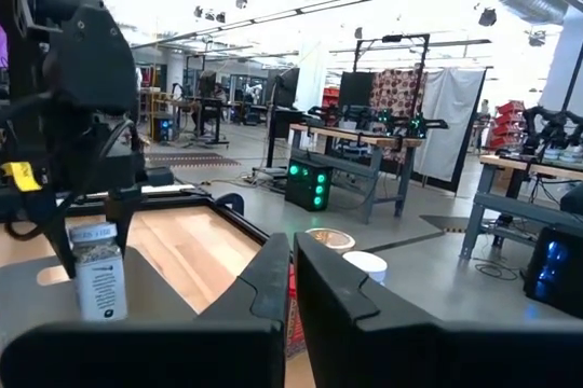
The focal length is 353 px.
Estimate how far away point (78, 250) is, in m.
0.334
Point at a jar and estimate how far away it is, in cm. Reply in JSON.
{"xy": [102, 287], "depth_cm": 33.7}
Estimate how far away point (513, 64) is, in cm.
518.4
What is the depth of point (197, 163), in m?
5.121
